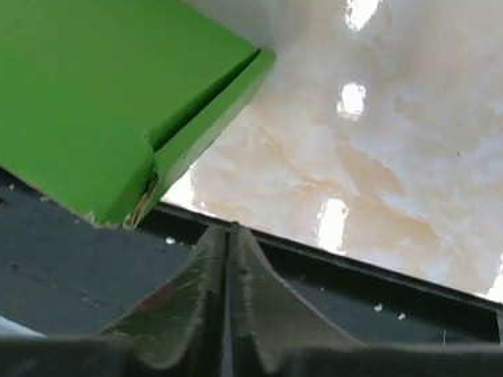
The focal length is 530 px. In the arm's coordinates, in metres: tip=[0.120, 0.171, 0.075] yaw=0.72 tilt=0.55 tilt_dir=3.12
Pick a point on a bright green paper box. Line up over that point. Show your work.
Bright green paper box: pixel (72, 70)
Spot straight below the gripper: (302, 136)
Offset right in the picture ≈ -0.043 m
Offset up in the picture ≈ 0.044 m
Picture right, in the arm's axes = (cos(yaw), sin(yaw)) = (cos(0.72), sin(0.72)) = (0.752, 0.659)
Picture up, in the arm's axes = (-sin(yaw), cos(yaw)) = (-0.659, 0.752)
Move = offset right × picture right + offset up × picture up = -0.043 × (0.752, 0.659) + 0.044 × (-0.659, 0.752) = (-0.061, 0.005) m
Goal = tip + move = (0.120, 0.171) + (-0.061, 0.005) = (0.059, 0.176) m
Length of the move = √((-0.061)² + 0.005²) = 0.061 m
Lined up before moving (within 0.02 m)? 0.061 ≥ 0.02, so no
